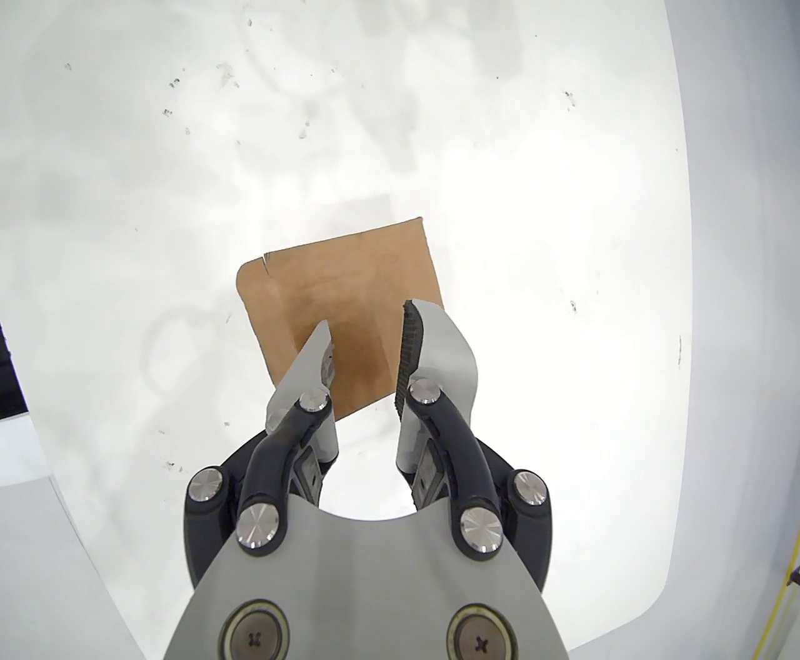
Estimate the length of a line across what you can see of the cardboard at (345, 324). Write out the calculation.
Real size ≈ 7.7 cm
Endpoints: (326, 240), (365, 405)
Size in the image = sqrt((365 - 326)^2 + (405 - 240)^2) = 170 px
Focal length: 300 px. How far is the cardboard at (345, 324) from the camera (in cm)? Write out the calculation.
Depth = focal length * real size / size in the image = 300 * 7.7 / 170 = 13.6 cm
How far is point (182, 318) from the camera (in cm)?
21.6
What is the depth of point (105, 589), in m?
0.232
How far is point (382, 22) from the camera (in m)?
0.209
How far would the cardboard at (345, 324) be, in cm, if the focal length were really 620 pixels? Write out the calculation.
Depth = focal length * real size / size in the image = 620 * 7.7 / 170 = 28.1 cm
